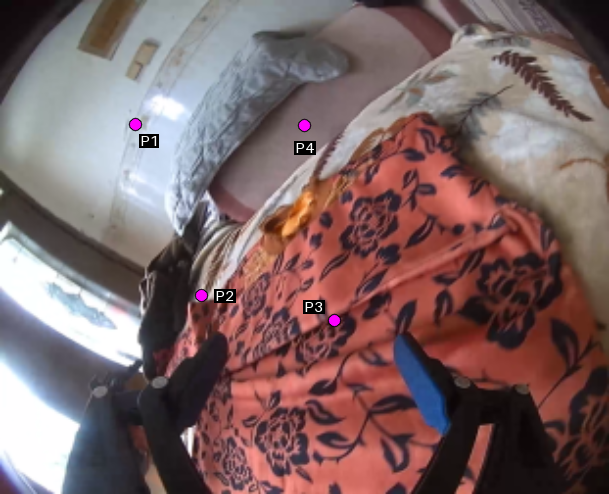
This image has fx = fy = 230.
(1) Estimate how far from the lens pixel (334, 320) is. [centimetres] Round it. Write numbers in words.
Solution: twenty centimetres
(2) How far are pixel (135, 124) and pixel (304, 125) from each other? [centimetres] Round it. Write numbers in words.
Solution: seventy-six centimetres
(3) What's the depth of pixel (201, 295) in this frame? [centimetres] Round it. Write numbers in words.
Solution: fifty-eight centimetres
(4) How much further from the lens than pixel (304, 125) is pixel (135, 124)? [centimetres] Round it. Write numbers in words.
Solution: seventeen centimetres
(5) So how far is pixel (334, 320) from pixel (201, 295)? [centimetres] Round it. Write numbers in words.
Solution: forty-nine centimetres
